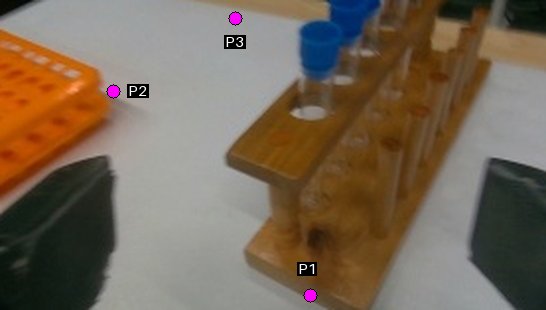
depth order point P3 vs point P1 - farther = point P3
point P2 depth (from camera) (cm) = 38.1
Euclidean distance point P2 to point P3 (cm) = 16.4
